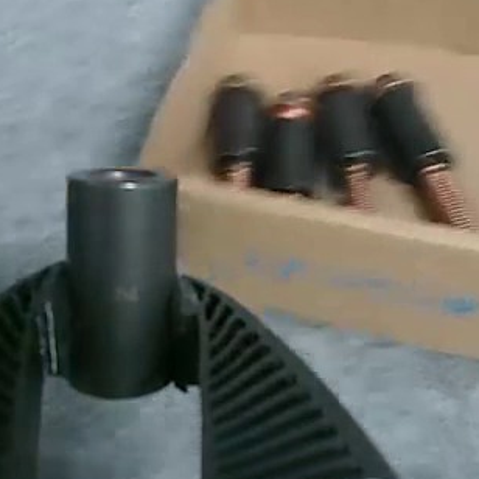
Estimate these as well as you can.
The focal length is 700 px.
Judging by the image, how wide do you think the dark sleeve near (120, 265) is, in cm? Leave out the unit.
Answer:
1.9
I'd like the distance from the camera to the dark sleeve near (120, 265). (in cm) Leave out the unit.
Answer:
11.8
